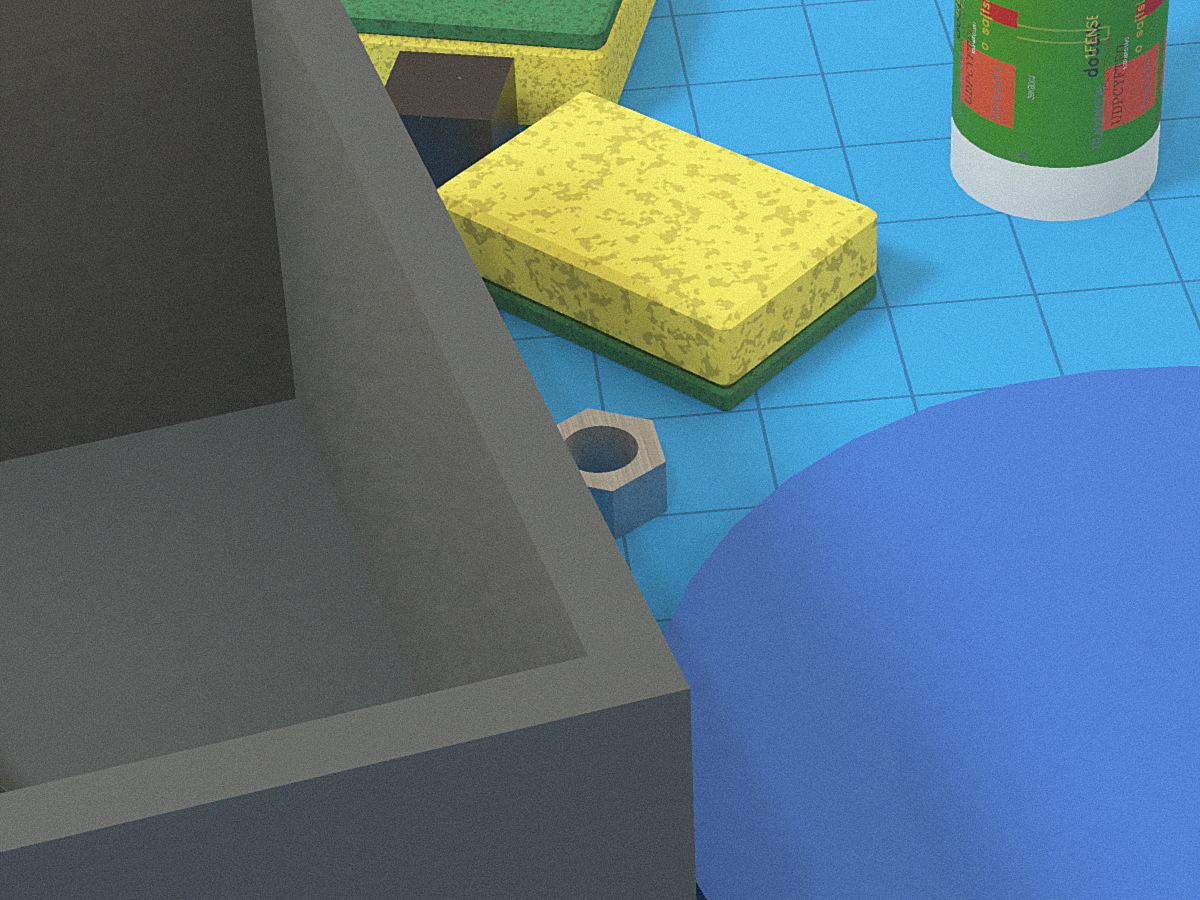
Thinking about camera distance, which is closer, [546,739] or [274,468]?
[546,739]

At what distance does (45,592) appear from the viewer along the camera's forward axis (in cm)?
73.7

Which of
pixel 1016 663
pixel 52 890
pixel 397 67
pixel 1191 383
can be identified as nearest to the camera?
pixel 52 890

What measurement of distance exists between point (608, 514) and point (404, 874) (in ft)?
0.715

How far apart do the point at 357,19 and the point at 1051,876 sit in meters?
0.313

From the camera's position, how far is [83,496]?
762mm

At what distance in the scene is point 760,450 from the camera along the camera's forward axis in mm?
771

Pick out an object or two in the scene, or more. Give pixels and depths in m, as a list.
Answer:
- nut (619, 466): 0.763 m

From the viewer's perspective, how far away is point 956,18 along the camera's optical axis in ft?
2.717

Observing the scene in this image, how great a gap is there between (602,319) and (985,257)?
97mm

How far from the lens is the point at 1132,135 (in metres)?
0.829

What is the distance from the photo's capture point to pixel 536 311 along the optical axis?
807 mm

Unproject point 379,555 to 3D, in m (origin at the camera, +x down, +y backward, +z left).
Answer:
(0.021, -0.717, 0.045)

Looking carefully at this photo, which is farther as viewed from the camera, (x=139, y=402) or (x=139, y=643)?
(x=139, y=402)

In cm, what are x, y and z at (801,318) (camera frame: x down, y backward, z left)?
(-2.9, -79.0, -4.5)

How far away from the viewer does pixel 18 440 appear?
77.1 cm

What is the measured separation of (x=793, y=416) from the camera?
30.72 inches

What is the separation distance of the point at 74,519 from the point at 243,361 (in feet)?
0.173
